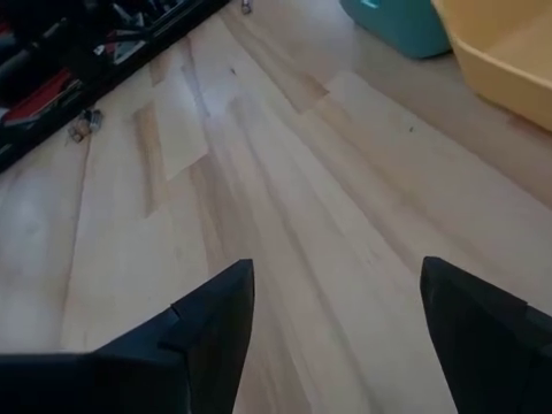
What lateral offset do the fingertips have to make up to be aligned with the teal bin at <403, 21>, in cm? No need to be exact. Best guess: 5 cm right.
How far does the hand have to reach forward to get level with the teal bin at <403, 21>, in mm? Close to 136 mm.
